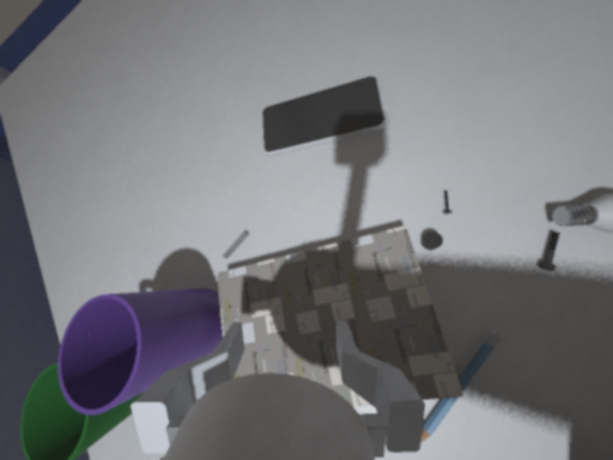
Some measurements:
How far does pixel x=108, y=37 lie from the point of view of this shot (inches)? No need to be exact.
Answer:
Roughly 17 inches from the viewpoint.
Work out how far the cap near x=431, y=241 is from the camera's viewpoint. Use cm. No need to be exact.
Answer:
20 centimetres.
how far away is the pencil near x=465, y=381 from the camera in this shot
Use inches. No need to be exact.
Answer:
About 7 inches.
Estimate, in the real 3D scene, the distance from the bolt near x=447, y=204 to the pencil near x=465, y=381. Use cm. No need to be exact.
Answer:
Roughly 15 centimetres in a straight line.
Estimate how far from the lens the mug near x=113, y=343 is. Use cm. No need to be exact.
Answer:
Close to 20 centimetres.
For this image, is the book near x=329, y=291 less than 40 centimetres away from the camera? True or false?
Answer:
true
